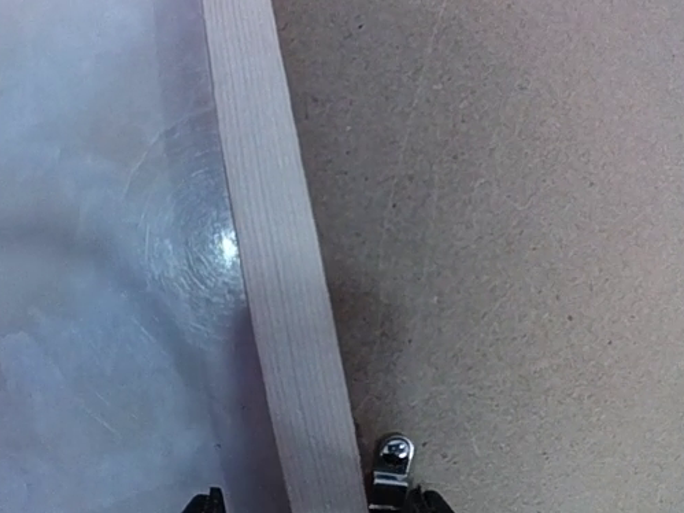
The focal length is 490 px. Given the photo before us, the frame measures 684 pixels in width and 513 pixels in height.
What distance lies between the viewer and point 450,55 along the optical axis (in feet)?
0.397

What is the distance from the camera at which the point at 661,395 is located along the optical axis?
0.116m

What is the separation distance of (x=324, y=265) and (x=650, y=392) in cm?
9.9

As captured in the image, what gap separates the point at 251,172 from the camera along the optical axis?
0.351 feet

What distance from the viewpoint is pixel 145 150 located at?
0.108 m

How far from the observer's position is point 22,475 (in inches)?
3.72

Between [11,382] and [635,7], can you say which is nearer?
[11,382]

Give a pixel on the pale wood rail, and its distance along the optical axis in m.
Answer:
(281,288), 0.106 m

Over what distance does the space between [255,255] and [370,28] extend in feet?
0.222

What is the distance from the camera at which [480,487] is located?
10.6 centimetres

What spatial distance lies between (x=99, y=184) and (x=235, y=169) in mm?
34

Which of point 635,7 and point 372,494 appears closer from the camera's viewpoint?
point 372,494

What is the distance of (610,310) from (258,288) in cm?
9.1

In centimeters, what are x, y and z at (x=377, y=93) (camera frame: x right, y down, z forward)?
(0.9, -4.1, 11.7)

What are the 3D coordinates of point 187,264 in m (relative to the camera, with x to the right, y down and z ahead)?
(-0.035, 0.002, 0.107)

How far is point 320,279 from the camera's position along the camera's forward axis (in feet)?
0.352

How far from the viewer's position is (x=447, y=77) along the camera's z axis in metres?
0.120
